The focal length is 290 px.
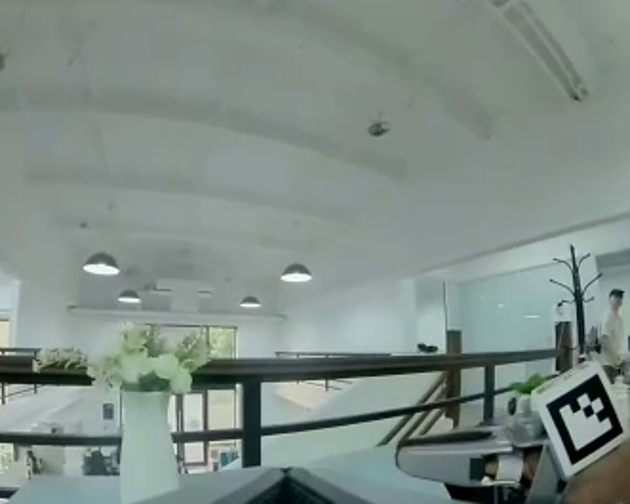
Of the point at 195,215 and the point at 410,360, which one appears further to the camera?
the point at 195,215

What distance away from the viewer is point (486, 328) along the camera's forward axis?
4.87 m

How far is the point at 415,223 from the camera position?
477.5 centimetres

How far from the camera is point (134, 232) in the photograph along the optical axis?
4.88 metres

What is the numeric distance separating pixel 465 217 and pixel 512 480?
4.40 meters

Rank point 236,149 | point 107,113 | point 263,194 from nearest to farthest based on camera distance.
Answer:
1. point 107,113
2. point 236,149
3. point 263,194

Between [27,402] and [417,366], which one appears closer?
[417,366]

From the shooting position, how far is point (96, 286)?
17.991 ft

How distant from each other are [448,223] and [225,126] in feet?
10.88

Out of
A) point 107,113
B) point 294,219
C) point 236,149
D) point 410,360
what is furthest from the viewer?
point 294,219

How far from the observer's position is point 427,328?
548.4cm

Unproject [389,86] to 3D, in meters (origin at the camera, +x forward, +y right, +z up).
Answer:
(3.038, 0.792, 1.781)

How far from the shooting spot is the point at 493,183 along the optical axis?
3.71 meters

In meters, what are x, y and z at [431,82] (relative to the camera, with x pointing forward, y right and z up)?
(2.933, 1.210, 1.814)

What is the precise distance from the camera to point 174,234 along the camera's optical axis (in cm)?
517.3

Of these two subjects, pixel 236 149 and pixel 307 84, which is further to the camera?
pixel 236 149

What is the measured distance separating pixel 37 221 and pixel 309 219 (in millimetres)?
4868

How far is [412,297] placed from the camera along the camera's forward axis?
484.3 cm

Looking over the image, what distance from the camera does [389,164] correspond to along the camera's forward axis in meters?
4.36

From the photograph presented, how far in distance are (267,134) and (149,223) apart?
2.94 meters

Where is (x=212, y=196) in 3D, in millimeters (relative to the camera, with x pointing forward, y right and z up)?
(4612, -1635, 945)

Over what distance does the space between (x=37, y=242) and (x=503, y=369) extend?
26.366 feet

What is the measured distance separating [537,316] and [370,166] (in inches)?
142.71
